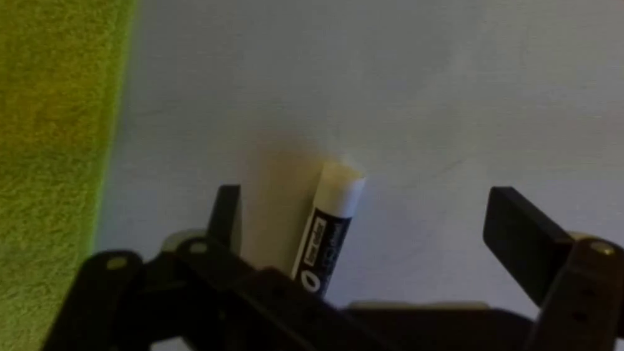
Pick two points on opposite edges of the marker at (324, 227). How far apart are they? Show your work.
Actual span ≈ 1.6 cm
Edge pixels: (307, 222), (345, 234)
Span in the image = √((345 − 307)² + (234 − 222)²) = 40 px
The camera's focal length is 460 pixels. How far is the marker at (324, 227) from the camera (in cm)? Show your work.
Depth = focal length × actual span ÷ span in the image = 460 × 1.6 ÷ 40 = 18.4 cm
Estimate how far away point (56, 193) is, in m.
0.180
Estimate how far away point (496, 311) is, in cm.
9.5
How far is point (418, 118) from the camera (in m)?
0.201
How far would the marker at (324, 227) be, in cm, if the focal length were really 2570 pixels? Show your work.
Depth = focal length × actual span ÷ span in the image = 2570 × 1.6 ÷ 40 = 102.8 cm
